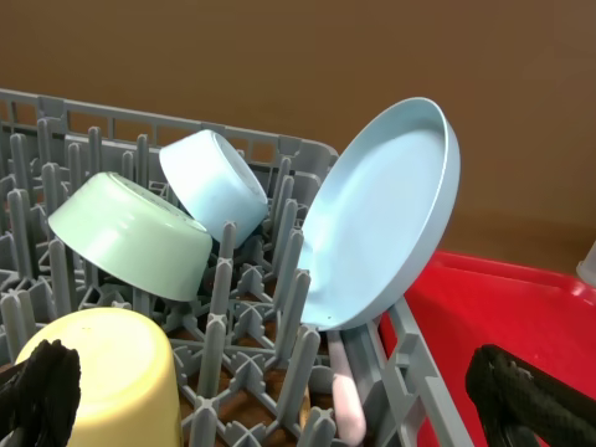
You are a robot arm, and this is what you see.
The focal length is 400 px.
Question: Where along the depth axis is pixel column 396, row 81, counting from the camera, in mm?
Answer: 578 millimeters

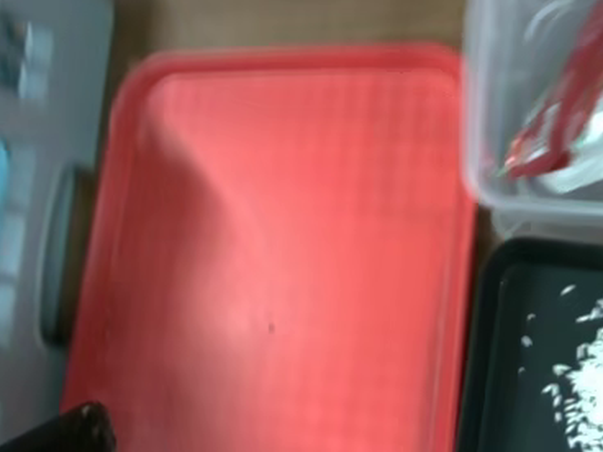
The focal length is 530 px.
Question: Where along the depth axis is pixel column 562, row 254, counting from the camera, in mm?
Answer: 297 millimeters

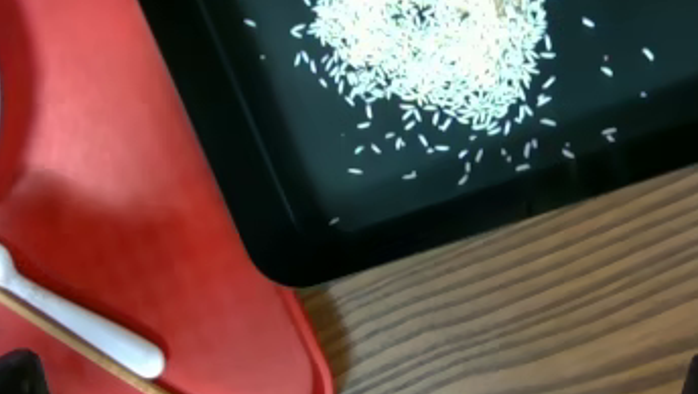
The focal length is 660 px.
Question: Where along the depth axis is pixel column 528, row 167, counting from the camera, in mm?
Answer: 305 millimeters

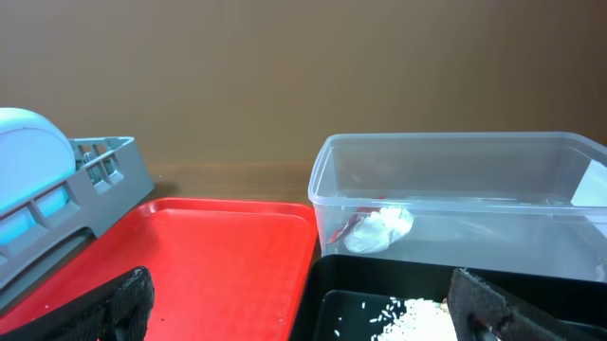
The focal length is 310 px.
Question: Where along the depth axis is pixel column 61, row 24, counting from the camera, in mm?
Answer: 587 millimeters

